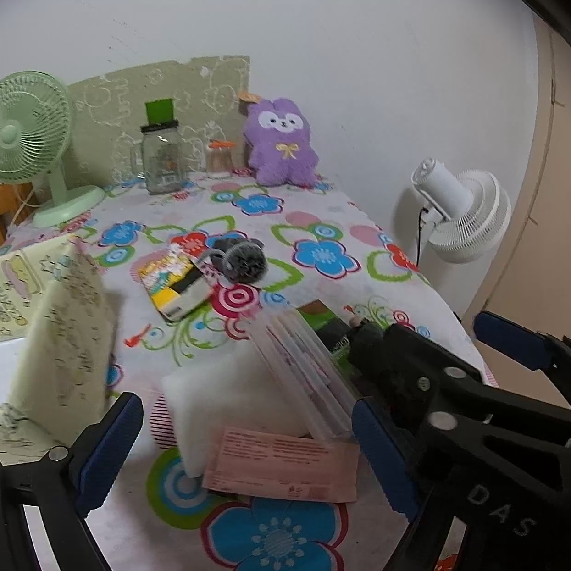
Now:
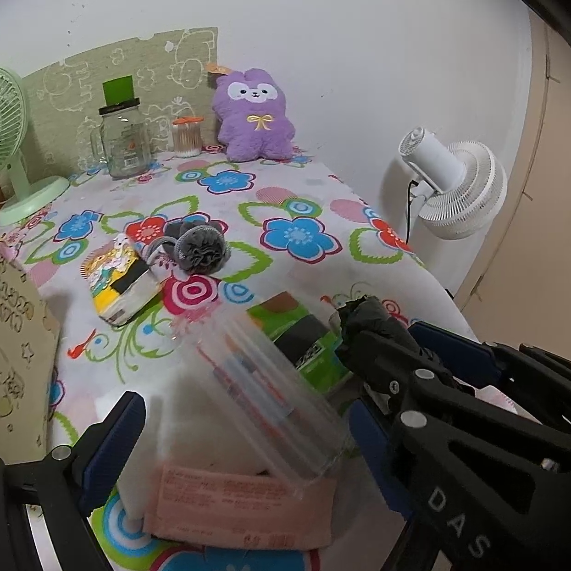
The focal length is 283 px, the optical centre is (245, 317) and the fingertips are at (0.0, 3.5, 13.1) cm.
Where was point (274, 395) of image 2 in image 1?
[318, 368]
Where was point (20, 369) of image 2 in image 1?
[91, 348]
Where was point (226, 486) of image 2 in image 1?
[276, 444]
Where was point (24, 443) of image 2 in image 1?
[90, 412]
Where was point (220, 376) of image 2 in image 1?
[274, 356]
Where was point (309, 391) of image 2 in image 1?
[340, 372]
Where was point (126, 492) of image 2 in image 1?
[187, 453]
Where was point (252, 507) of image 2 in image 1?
[296, 462]
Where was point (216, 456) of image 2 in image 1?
[267, 421]
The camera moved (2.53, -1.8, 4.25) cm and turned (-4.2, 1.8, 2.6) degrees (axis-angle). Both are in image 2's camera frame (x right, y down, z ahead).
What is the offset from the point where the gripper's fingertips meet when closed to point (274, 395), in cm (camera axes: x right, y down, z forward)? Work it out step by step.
Match in image 1: (318, 368)
Lens distortion: small
With the camera's turn undone = (318, 368) rotated by (4.2, -1.8, -2.6) degrees = (310, 343)
Disparity in y = 343 - 395 = -52 px
Pixels from centre = 343 - 317 = 26 px
Depth = (focal length * move down - pixels from centre * move ahead) / disparity = (283 * (-1.8) - 26 * 4.25) / (-52) = (-509.4 - 110.5) / (-52) = -619.9 / (-52) = 11.9 cm
Right of the camera = (x - centre x) * depth / focal length = (274 - 245) * 11.9 / 283 = 1.2 cm
Down from the camera = (y - centre y) * depth / focal length = (395 - 317) * 11.9 / 283 = 3.3 cm
Offset = (right, down, depth) - fingertips = (1.2, 3.3, 11.9) - (0.0, 3.5, 13.1) = (1.2, -0.2, -1.2) cm
If I closed now, would that point be between the fingertips? yes
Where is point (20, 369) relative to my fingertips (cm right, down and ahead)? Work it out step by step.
Match in image 1: (91, 348)
Lens distortion: too large to triangulate
Depth ≈ 12.9 cm
Right of the camera ≈ -13.7 cm
Down from the camera ≈ 3.1 cm
Offset = (right, down, depth) - fingertips = (-13.7, 3.1, 12.9) - (0.0, 3.5, 13.1) = (-13.7, -0.4, -0.2) cm
If I closed now, would that point be between the fingertips? no
